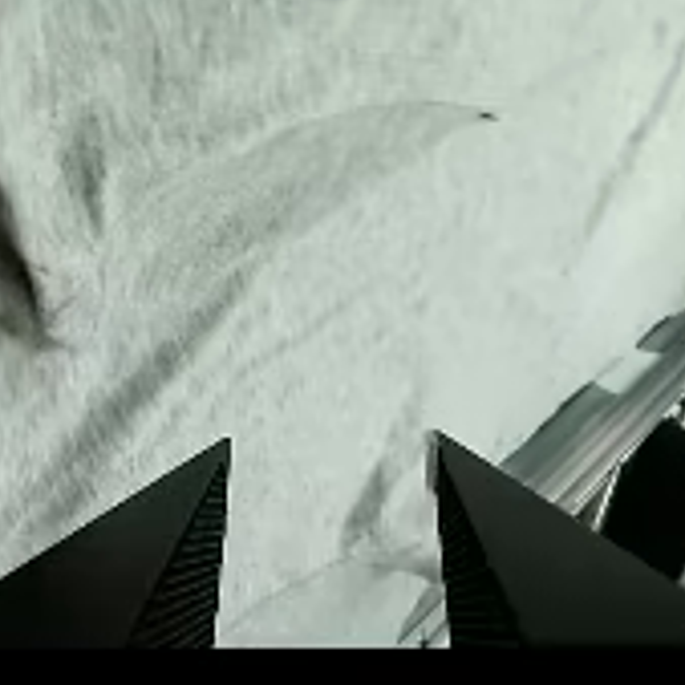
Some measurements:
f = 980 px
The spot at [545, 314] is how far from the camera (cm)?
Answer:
I'd estimate 46.2 centimeters.
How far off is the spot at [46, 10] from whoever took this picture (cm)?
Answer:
16.7 centimeters, roughly.
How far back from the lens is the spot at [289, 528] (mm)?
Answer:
342 millimeters, roughly.
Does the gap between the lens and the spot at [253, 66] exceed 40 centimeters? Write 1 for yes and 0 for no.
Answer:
0
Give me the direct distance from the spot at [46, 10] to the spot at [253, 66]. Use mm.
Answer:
About 59 millimeters apart.
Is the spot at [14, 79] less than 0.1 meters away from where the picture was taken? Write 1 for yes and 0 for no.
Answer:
0
